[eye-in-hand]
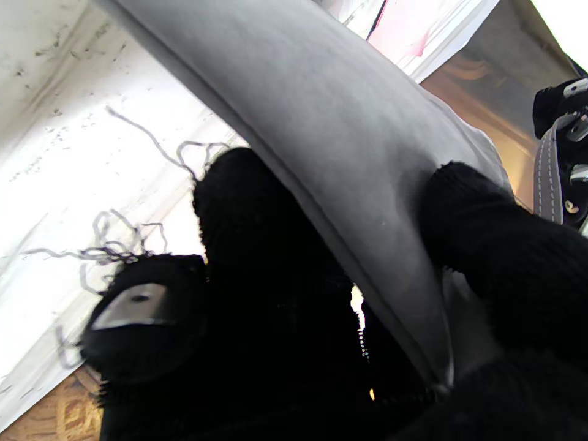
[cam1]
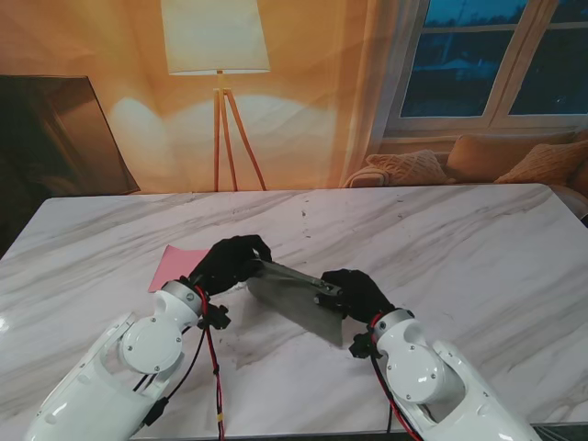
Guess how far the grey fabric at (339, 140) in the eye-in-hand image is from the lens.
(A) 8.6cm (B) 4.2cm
A

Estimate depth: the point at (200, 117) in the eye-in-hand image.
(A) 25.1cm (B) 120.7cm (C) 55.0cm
A

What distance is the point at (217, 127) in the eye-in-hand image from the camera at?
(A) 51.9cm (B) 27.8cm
B

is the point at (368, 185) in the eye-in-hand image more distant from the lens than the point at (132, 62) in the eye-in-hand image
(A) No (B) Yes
A

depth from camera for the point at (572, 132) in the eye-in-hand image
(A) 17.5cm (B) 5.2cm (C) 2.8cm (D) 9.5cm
A

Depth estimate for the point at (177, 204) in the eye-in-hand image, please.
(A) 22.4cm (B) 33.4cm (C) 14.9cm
B

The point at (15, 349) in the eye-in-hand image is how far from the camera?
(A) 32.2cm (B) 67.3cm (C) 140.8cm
A

